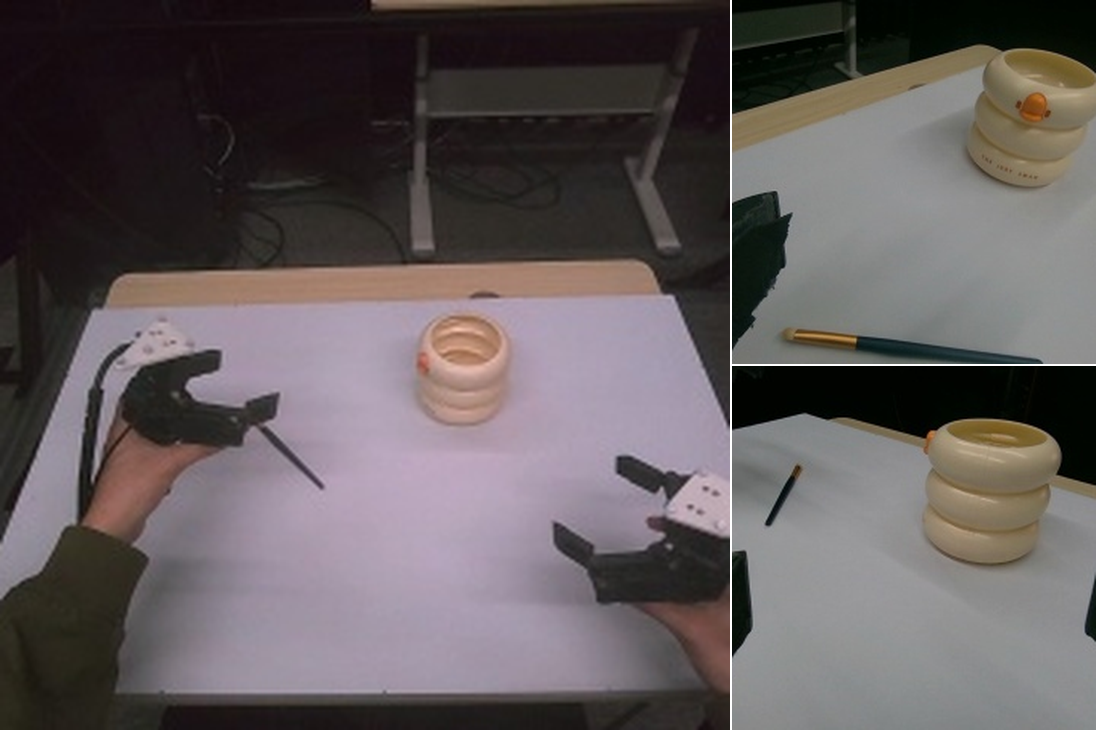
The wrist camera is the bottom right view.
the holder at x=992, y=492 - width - 3.8 inches
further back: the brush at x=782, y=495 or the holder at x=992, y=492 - the brush
